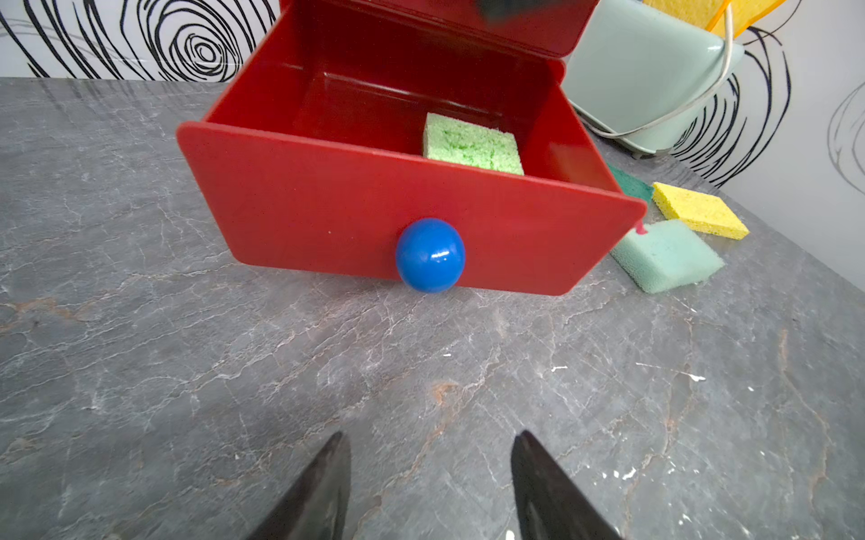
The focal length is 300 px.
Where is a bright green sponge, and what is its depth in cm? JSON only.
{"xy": [464, 143], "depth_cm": 20.8}
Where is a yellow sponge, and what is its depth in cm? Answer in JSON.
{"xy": [704, 212], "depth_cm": 43.0}
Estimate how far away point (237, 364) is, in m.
0.189
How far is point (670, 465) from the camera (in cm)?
21.3
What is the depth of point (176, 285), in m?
0.211
